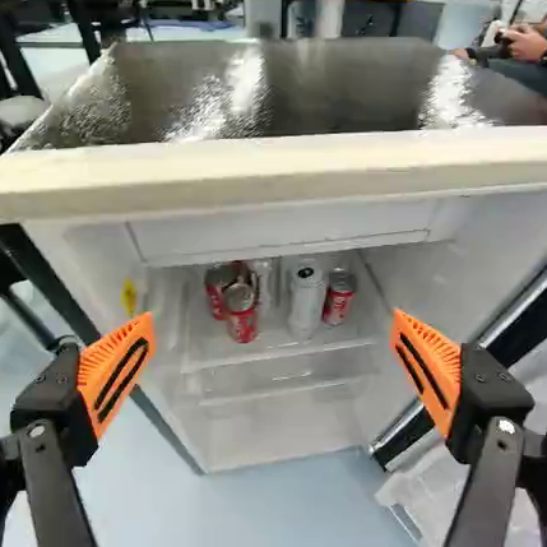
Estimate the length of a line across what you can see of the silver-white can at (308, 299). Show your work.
Real span ≈ 4.8 cm
Edge pixels: (292, 298), (324, 300)
Apparent span = √((324 − 292)² + (300 − 298)²) = 32 px
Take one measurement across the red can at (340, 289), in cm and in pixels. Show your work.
Real span ≈ 9.7 cm
Edge pixels: (335, 324), (344, 271)
Apparent span = √((344 − 335)² + (324 − 271)²) = 54 px
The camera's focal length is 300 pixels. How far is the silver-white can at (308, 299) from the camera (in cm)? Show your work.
Distance = focal length × real span / apparent span = 300 × 4.8 / 32 = 45.0 cm
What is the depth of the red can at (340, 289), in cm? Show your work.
Distance = focal length × real span / apparent span = 300 × 9.7 / 54 = 53.9 cm
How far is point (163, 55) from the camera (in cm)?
33.8
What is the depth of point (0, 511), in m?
0.10
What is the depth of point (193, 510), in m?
0.68
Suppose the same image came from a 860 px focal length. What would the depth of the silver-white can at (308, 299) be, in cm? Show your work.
Distance = focal length × real span / apparent span = 860 × 4.8 / 32 = 129.0 cm
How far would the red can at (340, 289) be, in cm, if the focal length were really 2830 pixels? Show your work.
Distance = focal length × real span / apparent span = 2830 × 9.7 / 54 = 508.4 cm
